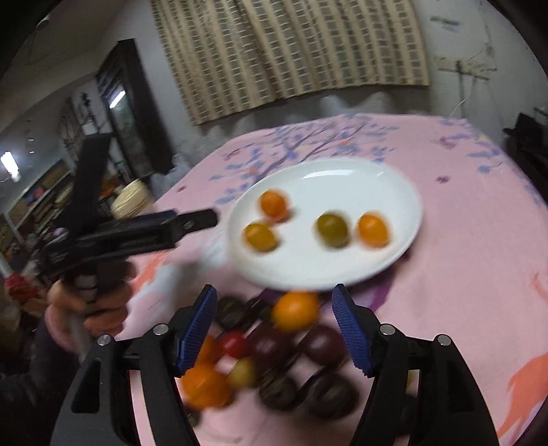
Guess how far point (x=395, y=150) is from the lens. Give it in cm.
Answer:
About 37.0 cm.
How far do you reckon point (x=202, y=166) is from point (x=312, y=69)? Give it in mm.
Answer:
About 735 mm.
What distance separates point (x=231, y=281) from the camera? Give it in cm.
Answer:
About 24.7 cm.
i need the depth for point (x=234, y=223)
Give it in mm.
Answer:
About 291 mm.
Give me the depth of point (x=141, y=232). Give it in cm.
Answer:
About 11.9 cm.
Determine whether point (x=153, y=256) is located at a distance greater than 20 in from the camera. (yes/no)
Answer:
No.
